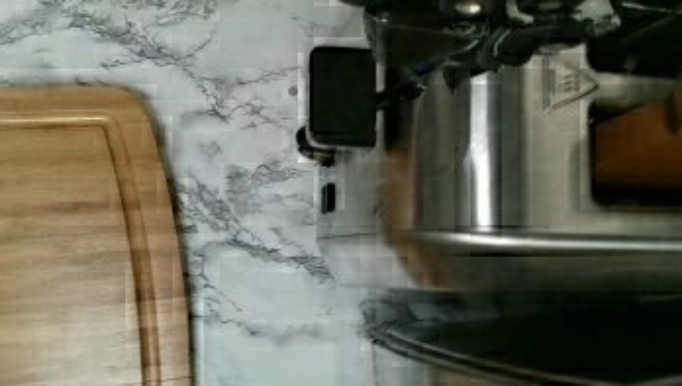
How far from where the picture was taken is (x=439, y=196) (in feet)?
0.71

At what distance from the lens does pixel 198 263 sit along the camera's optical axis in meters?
0.36

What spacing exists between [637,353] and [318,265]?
18.7 cm

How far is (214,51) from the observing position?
0.37 meters

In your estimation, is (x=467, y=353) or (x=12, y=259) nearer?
(x=467, y=353)

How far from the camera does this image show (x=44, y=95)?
332 mm

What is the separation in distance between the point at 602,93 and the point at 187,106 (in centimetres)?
24.1

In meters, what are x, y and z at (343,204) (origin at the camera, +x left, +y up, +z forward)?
(-0.001, -0.006, 0.294)

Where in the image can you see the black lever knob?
[343,96]

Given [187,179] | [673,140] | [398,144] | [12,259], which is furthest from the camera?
[187,179]

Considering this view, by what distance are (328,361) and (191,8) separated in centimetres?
23.3

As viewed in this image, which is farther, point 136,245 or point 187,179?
point 187,179

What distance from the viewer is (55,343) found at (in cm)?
32.2

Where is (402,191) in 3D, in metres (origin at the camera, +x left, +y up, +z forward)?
(-0.023, 0.001, 0.229)

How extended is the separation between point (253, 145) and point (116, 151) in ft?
0.26

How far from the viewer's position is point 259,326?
365 mm

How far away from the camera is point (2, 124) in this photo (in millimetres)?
327

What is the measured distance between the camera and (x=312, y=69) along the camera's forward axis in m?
0.23
